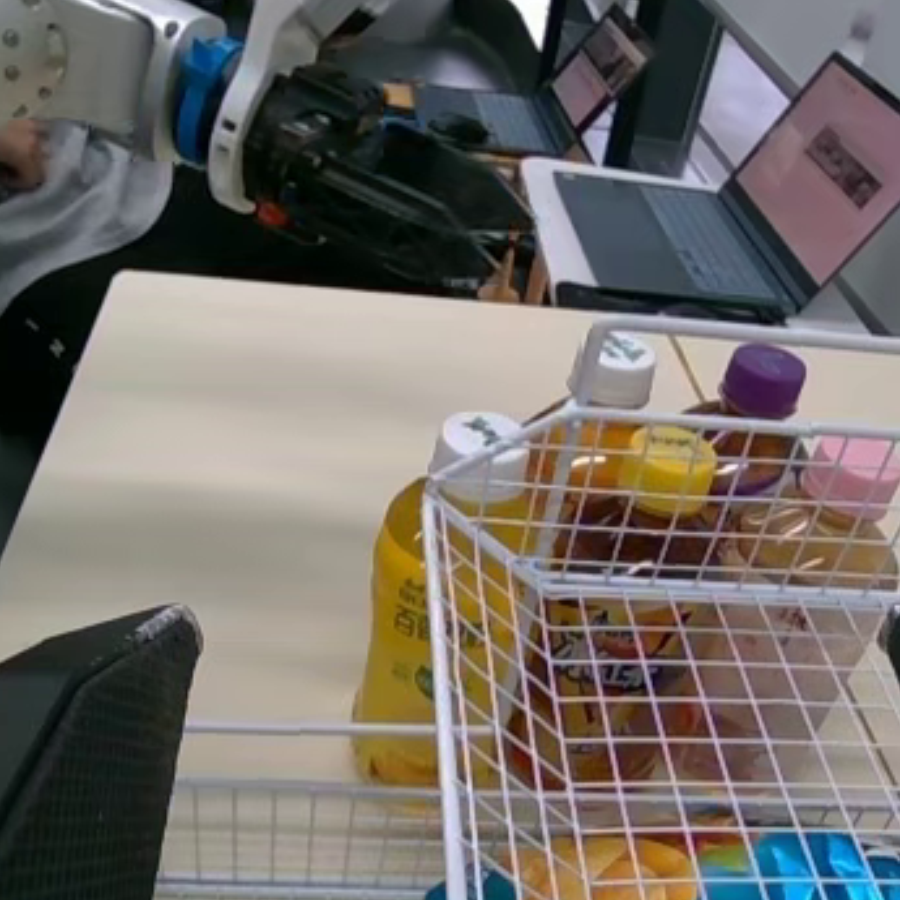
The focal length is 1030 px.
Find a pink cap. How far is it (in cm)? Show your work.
Location: (851, 473)
Endpoints: (812, 455), (895, 488)
Span in the image = √((895 − 812)² + (488 − 455)²) = 89 px
Actual span ≈ 2.8 cm
Depth = focal length × actual span ÷ span in the image = 1030 × 2.8 ÷ 89 = 32.4 cm
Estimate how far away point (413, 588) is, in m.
0.33
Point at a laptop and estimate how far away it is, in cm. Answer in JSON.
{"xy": [755, 249], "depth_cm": 117.4}
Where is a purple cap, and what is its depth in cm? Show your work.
Location: (765, 379)
Endpoints: (725, 370), (800, 393)
Span in the image = √((800 − 725)² + (393 − 370)²) = 78 px
Actual span ≈ 2.9 cm
Depth = focal length × actual span ÷ span in the image = 1030 × 2.9 ÷ 78 = 38.3 cm
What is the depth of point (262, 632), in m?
0.44
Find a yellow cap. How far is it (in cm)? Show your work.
Location: (666, 473)
Endpoints: (624, 460), (710, 481)
Span in the image = √((710 − 624)² + (481 − 460)²) = 89 px
Actual span ≈ 2.8 cm
Depth = focal length × actual span ÷ span in the image = 1030 × 2.8 ÷ 89 = 32.4 cm
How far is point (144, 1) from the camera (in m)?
0.38
